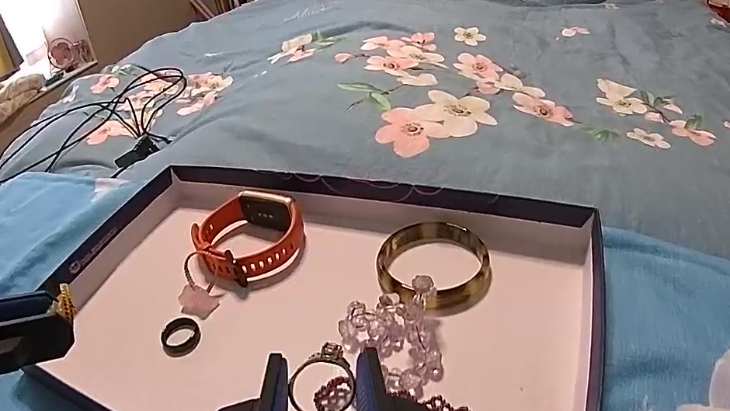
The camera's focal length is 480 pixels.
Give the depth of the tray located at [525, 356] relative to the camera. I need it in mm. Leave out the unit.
202
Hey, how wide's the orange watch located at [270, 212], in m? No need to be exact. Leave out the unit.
0.07
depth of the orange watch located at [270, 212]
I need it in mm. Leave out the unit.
298
